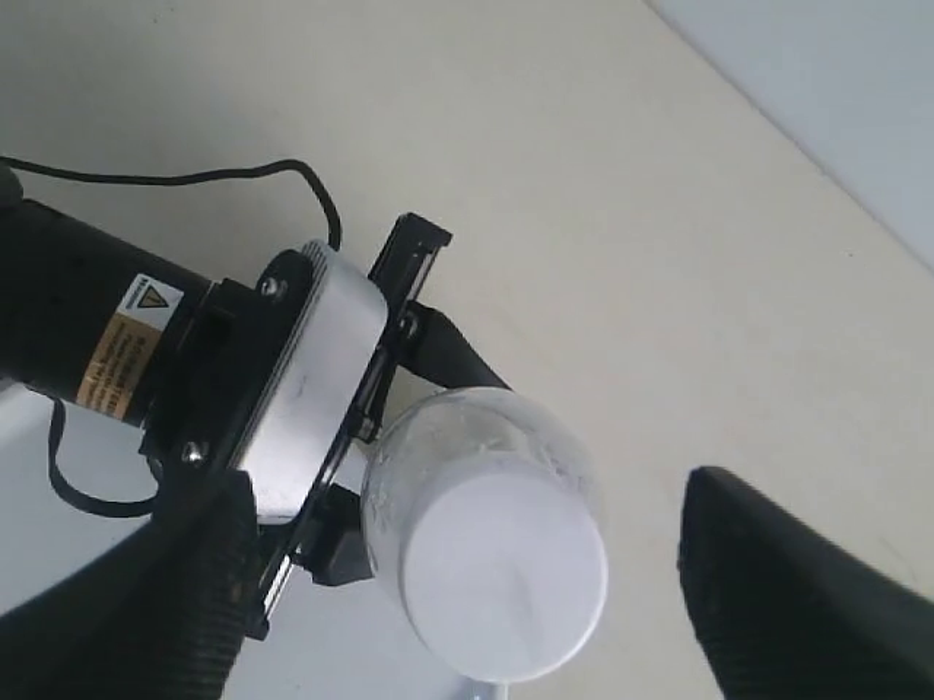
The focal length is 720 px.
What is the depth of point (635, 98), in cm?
42.4
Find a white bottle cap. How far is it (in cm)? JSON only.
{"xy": [482, 584], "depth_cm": 13.8}
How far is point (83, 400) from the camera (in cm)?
23.6
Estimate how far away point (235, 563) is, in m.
0.10
